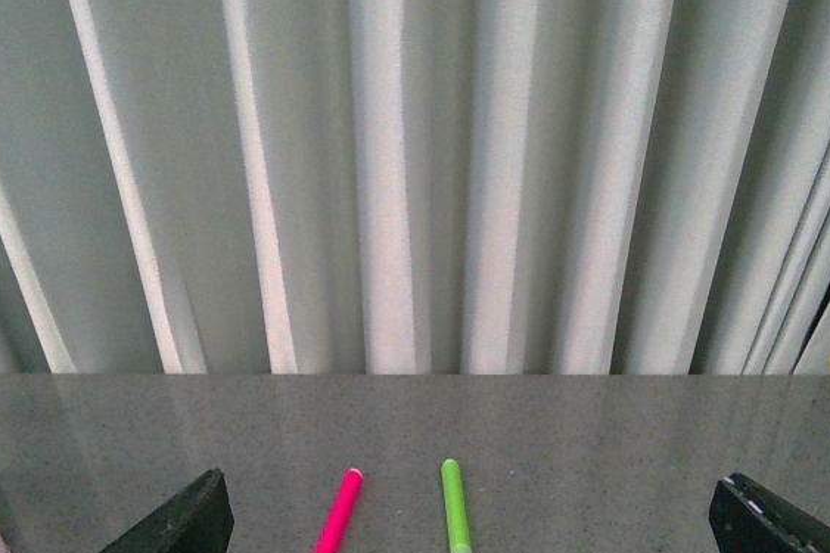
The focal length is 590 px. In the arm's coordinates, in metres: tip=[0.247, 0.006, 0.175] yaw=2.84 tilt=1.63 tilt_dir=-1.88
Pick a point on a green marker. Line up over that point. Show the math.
Green marker: at (459, 534)
Spot straight below the gripper: below the picture
Error right in the picture ≈ 0.020 m
Error up in the picture ≈ 0.253 m
Picture right, in the arm's axes = (cos(yaw), sin(yaw)) = (cos(2.84), sin(2.84)) = (-0.955, 0.297)
Picture up, in the arm's axes = (-sin(yaw), cos(yaw)) = (-0.297, -0.955)
Move = error right * picture right + error up * picture up = 0.020 * (-0.955, 0.297) + 0.253 * (-0.297, -0.955) = (-0.094, -0.236) m
Target = tip + move = (0.247, 0.006) + (-0.094, -0.236) = (0.153, -0.230) m
Distance to move = sqrt((-0.094)^2 + (-0.236)^2) = 0.254 m
Already lined up (within 0.02 m)? 0.254 >= 0.02, so no
